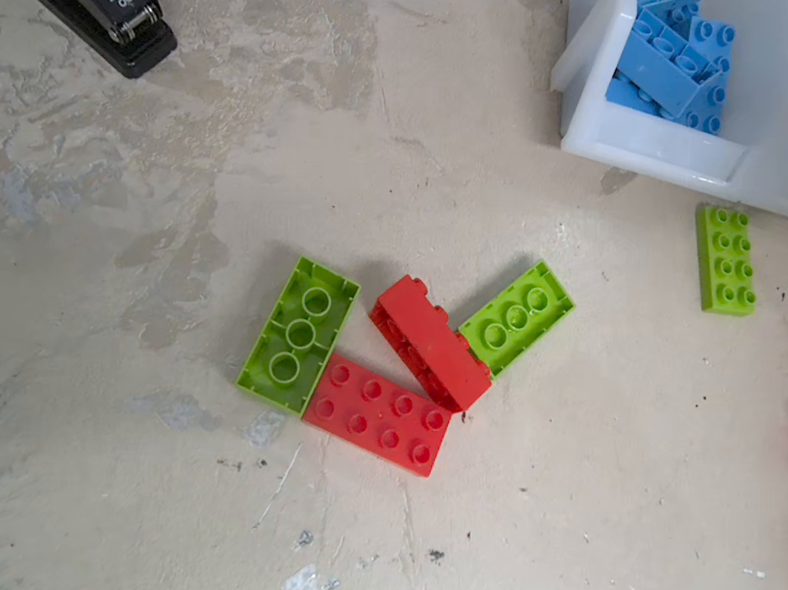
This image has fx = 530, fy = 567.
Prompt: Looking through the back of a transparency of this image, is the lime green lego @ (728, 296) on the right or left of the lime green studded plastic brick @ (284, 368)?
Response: left

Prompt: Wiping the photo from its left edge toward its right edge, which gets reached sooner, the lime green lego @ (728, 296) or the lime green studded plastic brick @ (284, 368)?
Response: the lime green studded plastic brick

